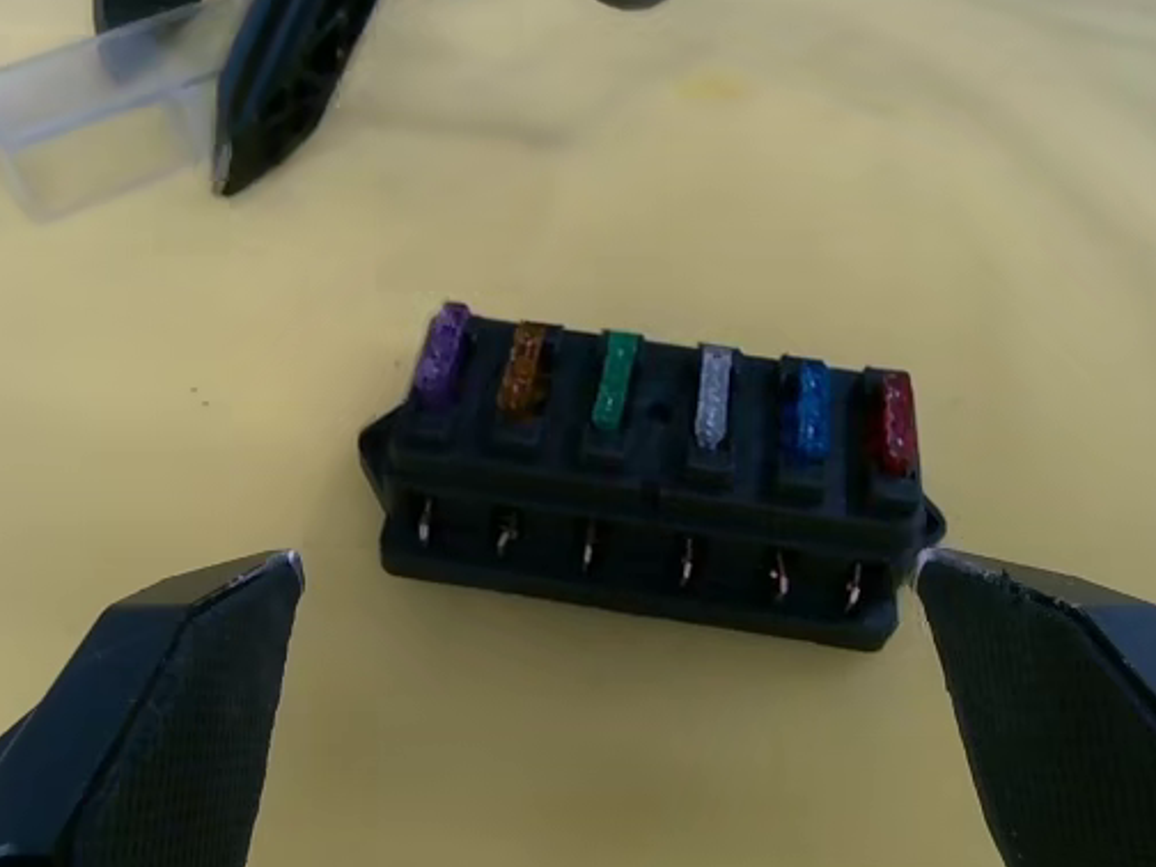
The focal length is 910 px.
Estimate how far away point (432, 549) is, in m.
0.163
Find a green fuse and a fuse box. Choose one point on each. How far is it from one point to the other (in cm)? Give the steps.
Green fuse: pixel (622, 345), depth ≈ 15.8 cm
Fuse box: pixel (719, 487), depth ≈ 14.8 cm
Gap in the image plane ≈ 2.9 cm
Depth gap = 15.8 − 14.8 = 1.0 cm
Straight-line distance = √(gap in the image plane² + depth gap²) = √(2.9² + 1.0²) = 3.1 cm
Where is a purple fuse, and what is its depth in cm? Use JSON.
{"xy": [439, 363], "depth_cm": 15.8}
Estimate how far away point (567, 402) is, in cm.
15.7
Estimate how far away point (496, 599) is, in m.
0.167
